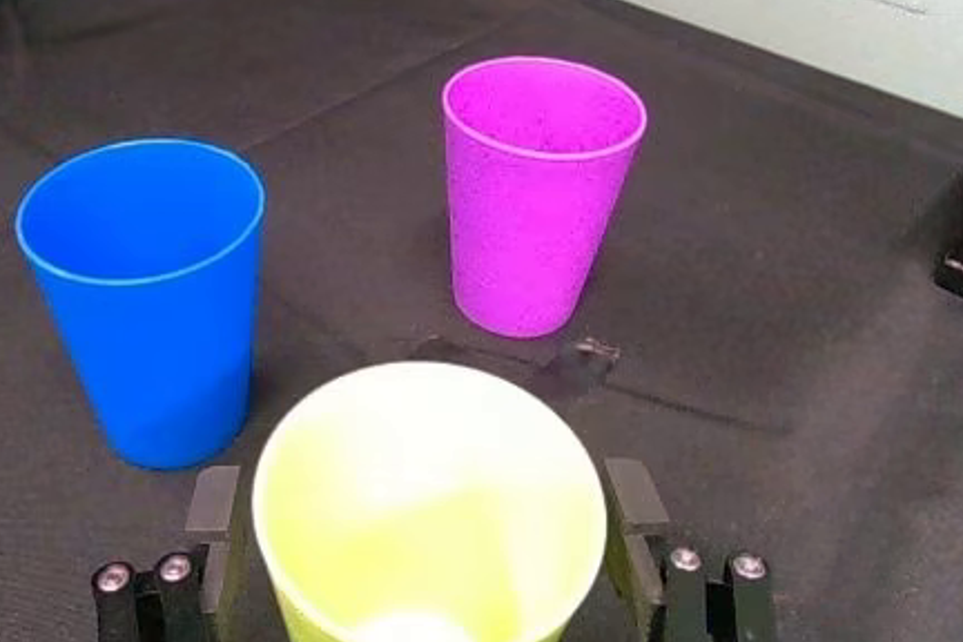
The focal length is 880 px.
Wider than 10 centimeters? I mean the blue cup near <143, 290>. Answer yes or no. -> No
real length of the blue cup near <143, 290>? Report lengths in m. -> 0.094 meters
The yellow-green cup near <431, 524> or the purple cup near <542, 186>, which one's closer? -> The yellow-green cup
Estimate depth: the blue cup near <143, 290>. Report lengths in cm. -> 20.8 centimeters
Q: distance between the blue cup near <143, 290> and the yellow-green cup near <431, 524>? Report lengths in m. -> 0.086 meters
